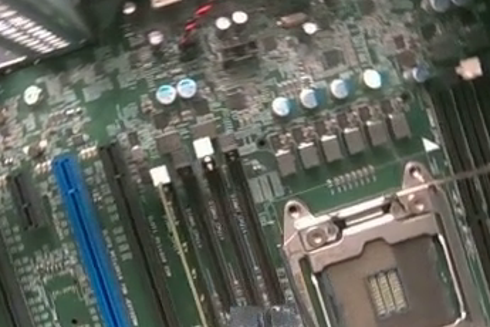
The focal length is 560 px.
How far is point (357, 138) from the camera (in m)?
0.241
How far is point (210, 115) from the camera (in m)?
0.246
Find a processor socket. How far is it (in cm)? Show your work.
Position in the image: (379, 273)
Edges: (302, 309), (464, 257)
Size in pixels = sqrt((464 - 302)^2 + (309 - 257)^2) = 170 px
Real size ≈ 7.6 cm
Depth = focal length * real size / size in pixels = 560 * 7.6 / 170 = 25.0 cm
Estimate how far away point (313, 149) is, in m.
0.241
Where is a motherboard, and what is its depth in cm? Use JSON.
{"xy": [327, 152], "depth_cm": 24.0}
